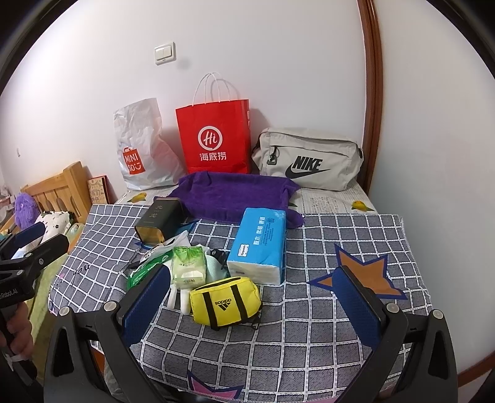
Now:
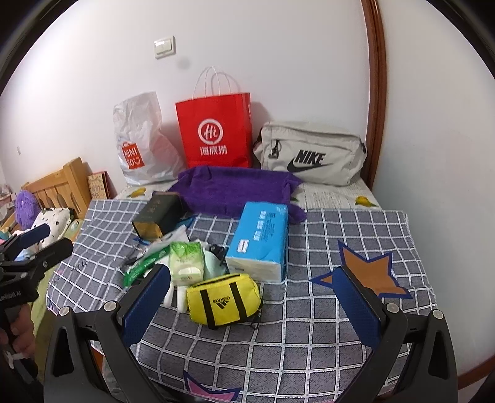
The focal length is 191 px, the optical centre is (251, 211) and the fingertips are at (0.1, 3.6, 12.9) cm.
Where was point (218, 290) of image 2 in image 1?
[220, 292]
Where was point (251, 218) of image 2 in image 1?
[251, 223]
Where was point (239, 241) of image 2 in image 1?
[240, 246]
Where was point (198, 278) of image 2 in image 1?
[200, 281]
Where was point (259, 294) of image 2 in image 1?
[259, 296]
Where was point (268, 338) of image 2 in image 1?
[268, 338]
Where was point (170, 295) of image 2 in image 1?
[173, 298]
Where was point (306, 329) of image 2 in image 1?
[304, 329]
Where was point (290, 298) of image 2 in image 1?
[288, 300]
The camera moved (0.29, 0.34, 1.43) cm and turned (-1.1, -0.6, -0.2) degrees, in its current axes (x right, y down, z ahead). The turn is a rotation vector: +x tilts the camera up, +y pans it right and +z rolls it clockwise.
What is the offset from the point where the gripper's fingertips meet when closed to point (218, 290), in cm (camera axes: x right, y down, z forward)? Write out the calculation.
Match in image 1: (220, 292)
Lens distortion: small
Without the rotation = (220, 292) rotated by (1.1, 0.6, 0.2) degrees = (222, 287)
Parallax in x = 222 - 218 = 4 px, too small to triangulate
Depth by eye ≈ 26.4 cm
Right of the camera ≈ -4.9 cm
Down from the camera ≈ 11.8 cm
Offset = (right, down, depth) - fingertips = (-4.9, 11.8, 26.4) - (0.1, 3.6, 12.9) = (-5.0, 8.2, 13.5) cm
Between the fingers? no
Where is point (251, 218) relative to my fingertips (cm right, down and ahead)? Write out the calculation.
Match in image 1: (251, 223)
Lens distortion: small
Without the rotation = (251, 223) rotated by (1.1, 0.6, 0.2) degrees = (253, 219)
Parallax in x = 253 - 251 = 2 px, too small to triangulate
Depth by eye ≈ 35.9 cm
Right of the camera = (x - centre x) · depth / focal length = (251 - 251) · 35.9 / 191 = 0.0 cm
Down from the camera = (y - centre y) · depth / focal length = (218 - 211) · 35.9 / 191 = 1.3 cm
Offset = (right, down, depth) - fingertips = (0.0, 1.3, 35.9) - (0.1, 3.6, 12.9) = (-0.1, -2.3, 23.0) cm
Between the fingers? no
